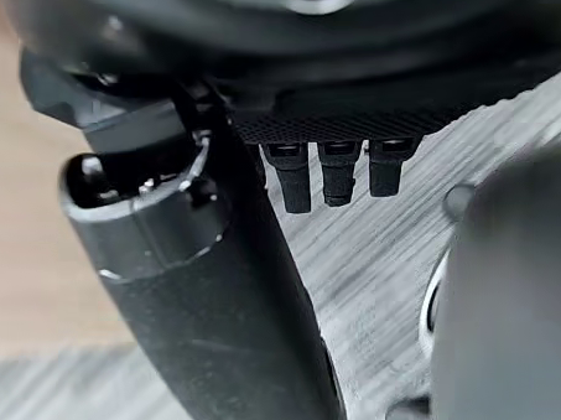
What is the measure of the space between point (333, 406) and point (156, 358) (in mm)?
50

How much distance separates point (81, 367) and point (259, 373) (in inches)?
34.91

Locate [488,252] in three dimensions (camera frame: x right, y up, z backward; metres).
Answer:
(0.076, -0.016, -0.134)

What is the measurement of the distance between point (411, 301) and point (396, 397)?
14.6 cm

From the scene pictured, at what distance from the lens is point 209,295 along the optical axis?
67 mm

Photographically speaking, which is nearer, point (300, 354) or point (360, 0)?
point (360, 0)

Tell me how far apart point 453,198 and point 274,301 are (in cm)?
55.8

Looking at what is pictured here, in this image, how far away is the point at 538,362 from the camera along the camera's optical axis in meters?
0.108

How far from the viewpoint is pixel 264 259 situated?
7.2cm

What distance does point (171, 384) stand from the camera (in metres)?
0.078

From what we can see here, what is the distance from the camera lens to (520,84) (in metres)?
0.067

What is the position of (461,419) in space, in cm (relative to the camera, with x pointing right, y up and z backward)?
(6.3, -7.3, -12.4)

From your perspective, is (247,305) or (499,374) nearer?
(247,305)

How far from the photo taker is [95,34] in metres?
0.052

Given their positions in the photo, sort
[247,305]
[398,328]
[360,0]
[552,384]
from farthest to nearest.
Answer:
1. [398,328]
2. [552,384]
3. [247,305]
4. [360,0]

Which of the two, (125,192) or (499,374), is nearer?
(125,192)

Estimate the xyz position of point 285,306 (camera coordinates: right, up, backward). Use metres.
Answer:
(0.001, -0.020, -0.077)

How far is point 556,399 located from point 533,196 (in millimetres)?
67

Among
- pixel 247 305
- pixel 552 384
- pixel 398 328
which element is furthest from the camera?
pixel 398 328

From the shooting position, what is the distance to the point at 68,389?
2.622 feet

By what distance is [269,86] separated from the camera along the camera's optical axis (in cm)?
6.2

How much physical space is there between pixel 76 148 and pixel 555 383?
634mm

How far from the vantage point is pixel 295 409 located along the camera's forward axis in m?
0.085
